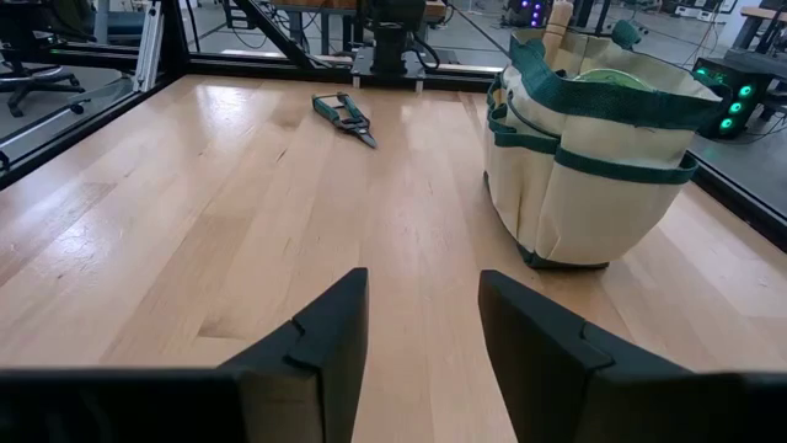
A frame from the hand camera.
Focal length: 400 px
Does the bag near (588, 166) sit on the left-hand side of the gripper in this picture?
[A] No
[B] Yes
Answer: [A] No
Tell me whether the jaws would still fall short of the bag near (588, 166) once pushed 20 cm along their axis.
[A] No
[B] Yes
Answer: [A] No
